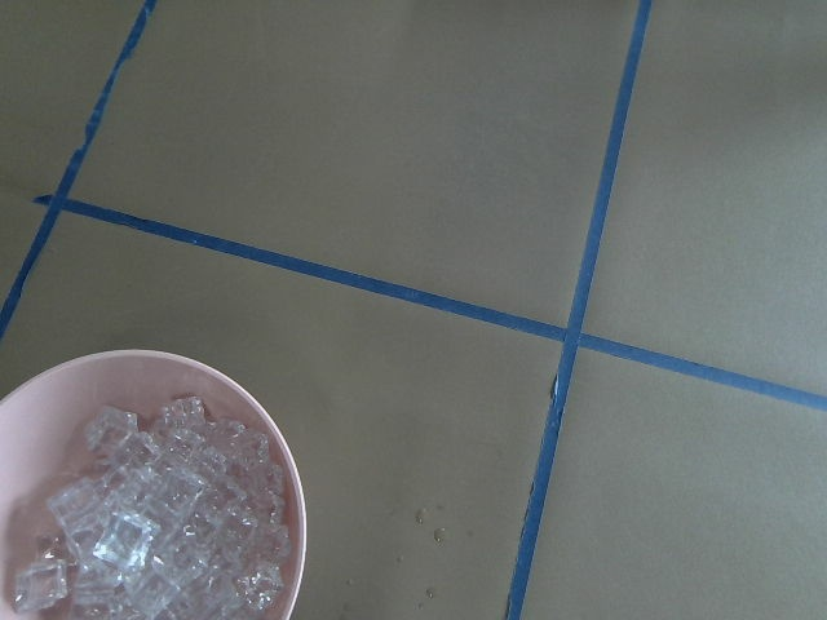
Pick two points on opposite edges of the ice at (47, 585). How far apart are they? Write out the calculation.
Physical size ≈ 3.0 cm
Opposite edges: (16, 587), (66, 584)
Size in the image = √((66 - 16)² + (587 - 584)²) = 50 px
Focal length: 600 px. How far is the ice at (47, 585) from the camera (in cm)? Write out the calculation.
Depth = focal length × physical size / size in the image = 600 × 3.0 / 50 = 36.0 cm
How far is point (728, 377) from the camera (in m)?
0.426
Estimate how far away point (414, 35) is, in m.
0.494
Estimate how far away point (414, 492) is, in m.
0.407
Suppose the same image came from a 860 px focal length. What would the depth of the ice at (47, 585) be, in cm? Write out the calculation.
Depth = focal length × physical size / size in the image = 860 × 3.0 / 50 = 51.6 cm
